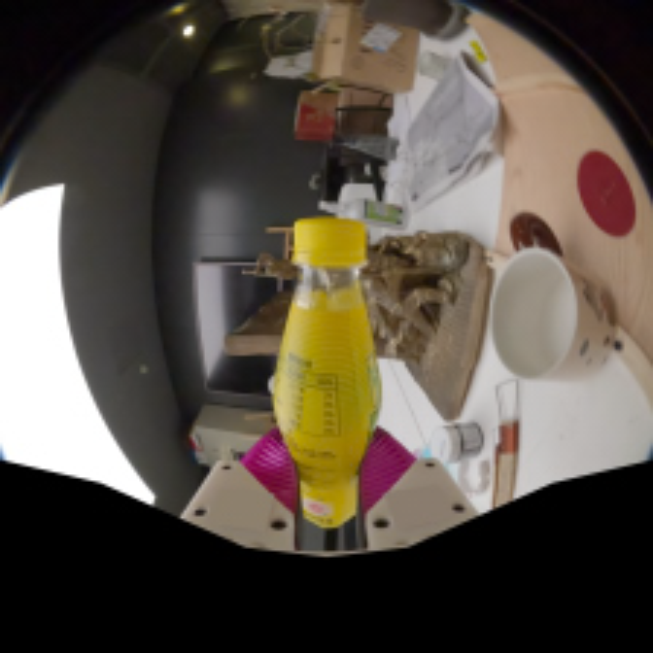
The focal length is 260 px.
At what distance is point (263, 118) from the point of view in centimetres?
170.5

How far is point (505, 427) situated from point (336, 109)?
1906 mm

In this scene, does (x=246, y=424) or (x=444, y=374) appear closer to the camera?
(x=444, y=374)

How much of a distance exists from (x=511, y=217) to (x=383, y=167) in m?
1.341

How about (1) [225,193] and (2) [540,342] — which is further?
(1) [225,193]

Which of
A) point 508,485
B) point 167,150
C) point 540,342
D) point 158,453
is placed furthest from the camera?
point 158,453

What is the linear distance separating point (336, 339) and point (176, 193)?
2744mm

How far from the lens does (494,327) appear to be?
0.160 m

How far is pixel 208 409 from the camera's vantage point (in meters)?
2.890

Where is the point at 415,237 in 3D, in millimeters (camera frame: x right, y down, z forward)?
(172, -171, 454)

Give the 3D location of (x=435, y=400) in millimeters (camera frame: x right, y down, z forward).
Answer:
(180, 124, 382)

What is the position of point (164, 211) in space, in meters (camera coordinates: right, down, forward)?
(-1.670, -1.177, 2.024)

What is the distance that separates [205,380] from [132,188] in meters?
2.309

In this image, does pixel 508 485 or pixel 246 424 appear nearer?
pixel 508 485

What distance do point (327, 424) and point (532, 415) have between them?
0.253 metres

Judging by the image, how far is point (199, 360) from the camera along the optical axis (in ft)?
8.829

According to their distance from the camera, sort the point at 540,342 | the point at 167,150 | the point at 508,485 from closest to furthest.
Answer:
the point at 540,342 < the point at 508,485 < the point at 167,150

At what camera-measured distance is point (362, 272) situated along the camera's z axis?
36.4cm

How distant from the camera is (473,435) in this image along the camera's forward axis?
279 mm

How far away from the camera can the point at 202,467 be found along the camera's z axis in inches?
136.02

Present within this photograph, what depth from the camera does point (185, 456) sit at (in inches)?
115.52

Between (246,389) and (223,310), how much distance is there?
967 mm

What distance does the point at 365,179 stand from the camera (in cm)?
159.4
